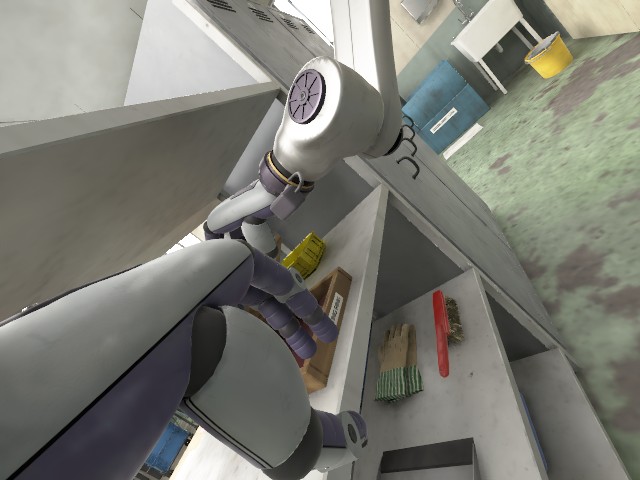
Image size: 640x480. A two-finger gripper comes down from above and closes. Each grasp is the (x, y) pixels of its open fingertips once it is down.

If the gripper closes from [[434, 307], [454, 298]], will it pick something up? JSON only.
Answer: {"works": false, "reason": "off_balance"}

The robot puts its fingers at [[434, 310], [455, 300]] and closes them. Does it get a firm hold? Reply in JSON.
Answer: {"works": false, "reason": "off_balance"}

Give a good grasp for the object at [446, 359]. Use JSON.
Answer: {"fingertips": [[434, 334], [459, 323]]}

